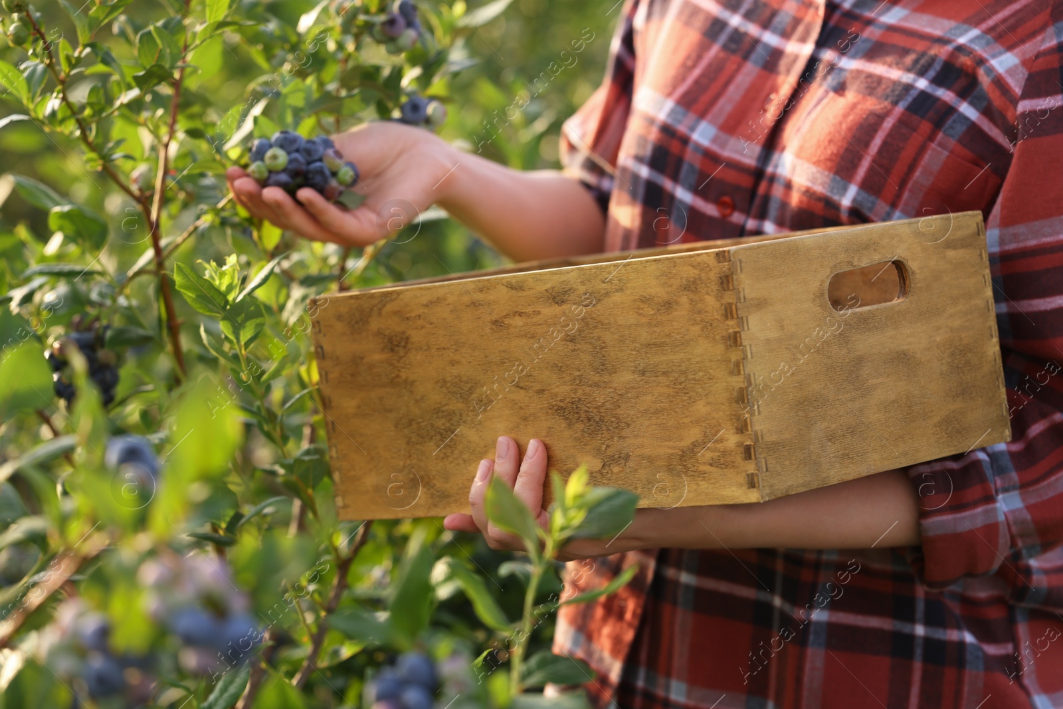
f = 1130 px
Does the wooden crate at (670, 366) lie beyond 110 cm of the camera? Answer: No
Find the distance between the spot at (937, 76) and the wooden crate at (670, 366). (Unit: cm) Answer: 30.5 cm
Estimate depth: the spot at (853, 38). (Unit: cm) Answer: 86.2 cm
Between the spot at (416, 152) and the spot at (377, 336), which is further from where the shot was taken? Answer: The spot at (416, 152)
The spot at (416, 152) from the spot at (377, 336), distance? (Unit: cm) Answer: 20.6 cm
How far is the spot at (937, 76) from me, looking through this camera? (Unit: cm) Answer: 80.7 cm
